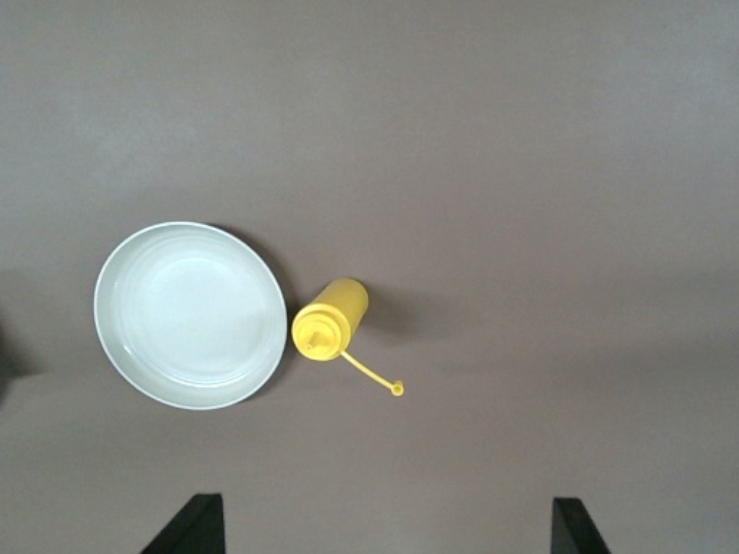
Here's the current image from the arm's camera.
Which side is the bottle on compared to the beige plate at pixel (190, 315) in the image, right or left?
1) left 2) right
2) right
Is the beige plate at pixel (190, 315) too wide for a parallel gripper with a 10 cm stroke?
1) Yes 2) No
1) Yes
